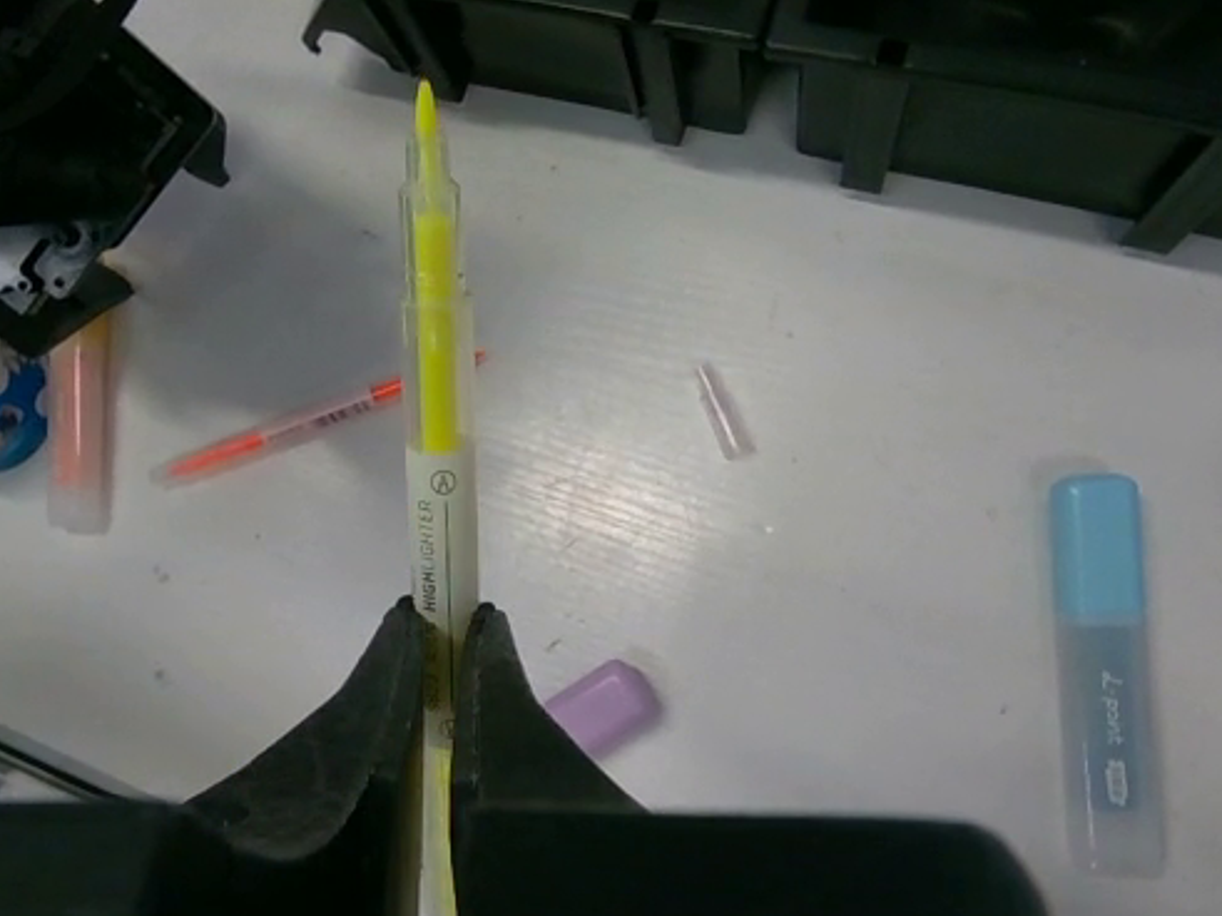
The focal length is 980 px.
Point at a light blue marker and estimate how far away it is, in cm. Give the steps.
Pixel: (1098, 551)
Endpoints: (1093, 475), (1118, 875)
Apparent span = √((1118 - 1093)² + (875 - 475)²) = 401 px
Actual span ≈ 11.8 cm
Distance from the camera = focal length · actual span / apparent span = 980 · 11.8 / 401 = 28.8 cm
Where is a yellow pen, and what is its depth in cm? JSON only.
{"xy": [441, 342], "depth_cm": 12.3}
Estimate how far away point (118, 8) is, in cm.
24.3
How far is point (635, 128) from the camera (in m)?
0.36
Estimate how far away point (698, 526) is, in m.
0.34
